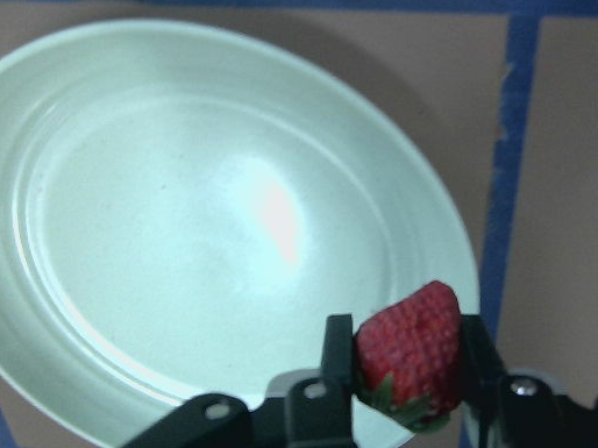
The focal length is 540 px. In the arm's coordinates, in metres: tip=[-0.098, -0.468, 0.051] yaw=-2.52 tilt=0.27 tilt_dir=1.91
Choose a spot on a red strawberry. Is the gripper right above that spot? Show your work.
Red strawberry: at (407, 346)
Spot straight below the gripper: (405, 349)
Offset right in the picture ≈ 0.001 m
Offset up in the picture ≈ 0.018 m
Picture right, in the arm's axes = (cos(yaw), sin(yaw)) = (cos(-2.52), sin(-2.52)) = (-0.813, -0.582)
Picture up, in the arm's axes = (-sin(yaw), cos(yaw)) = (0.582, -0.813)
Move = offset right × picture right + offset up × picture up = 0.001 × (-0.813, -0.582) + 0.018 × (0.582, -0.813) = (0.010, -0.015) m
Goal = tip + move = (-0.098, -0.468) + (0.010, -0.015) = (-0.088, -0.483) m
Length of the move = √(0.010² + (-0.015)²) = 0.018 m
Lined up (within 0.02 m)? 0.018 < 0.02, so yes
